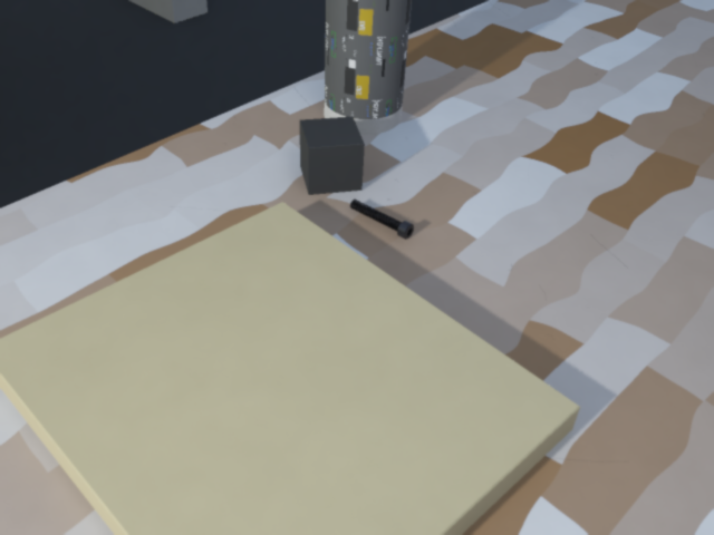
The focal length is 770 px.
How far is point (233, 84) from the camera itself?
212.8 cm

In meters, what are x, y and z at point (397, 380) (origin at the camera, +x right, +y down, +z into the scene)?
(0.023, 0.063, 0.425)

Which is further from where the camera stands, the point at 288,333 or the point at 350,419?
the point at 288,333

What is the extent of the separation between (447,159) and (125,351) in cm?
32.5

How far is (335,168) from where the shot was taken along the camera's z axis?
58.4cm

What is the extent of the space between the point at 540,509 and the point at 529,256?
0.678ft

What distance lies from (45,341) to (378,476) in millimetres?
206

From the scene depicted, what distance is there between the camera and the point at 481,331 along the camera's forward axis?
488mm

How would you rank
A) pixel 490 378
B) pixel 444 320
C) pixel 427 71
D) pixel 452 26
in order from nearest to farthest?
pixel 490 378 < pixel 444 320 < pixel 427 71 < pixel 452 26

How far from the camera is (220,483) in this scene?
37.0 cm

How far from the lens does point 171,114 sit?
198.6 centimetres

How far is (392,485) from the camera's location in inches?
14.69

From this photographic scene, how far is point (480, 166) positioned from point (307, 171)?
149 mm

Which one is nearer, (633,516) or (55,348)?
(633,516)

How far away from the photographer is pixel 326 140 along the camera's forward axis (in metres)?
0.58

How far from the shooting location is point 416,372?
1.410ft

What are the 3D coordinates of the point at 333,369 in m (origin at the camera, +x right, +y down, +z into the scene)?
(-0.013, 0.057, 0.429)
